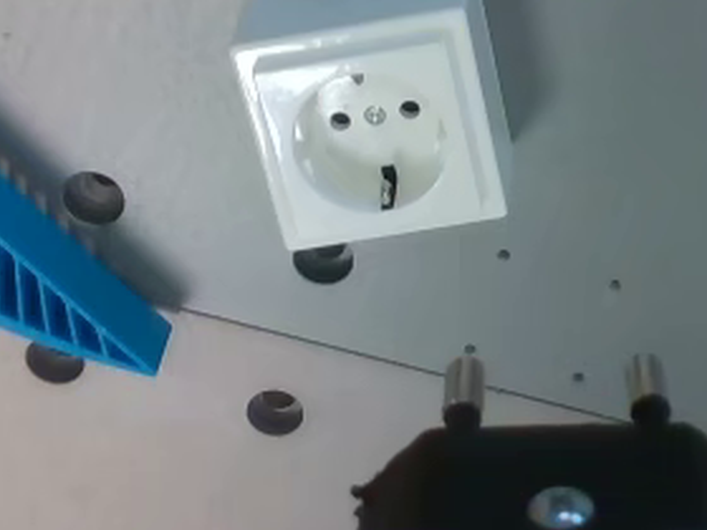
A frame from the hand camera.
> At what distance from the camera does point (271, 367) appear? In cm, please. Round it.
Point (271, 367) sits about 49 cm away.
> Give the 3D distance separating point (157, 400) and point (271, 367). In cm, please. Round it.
About 4 cm, straight-line.
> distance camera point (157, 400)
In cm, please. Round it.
I'd say 51 cm.
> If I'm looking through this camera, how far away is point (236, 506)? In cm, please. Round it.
Roughly 53 cm.
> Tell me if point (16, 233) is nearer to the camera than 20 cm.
no
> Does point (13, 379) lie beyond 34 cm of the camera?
yes
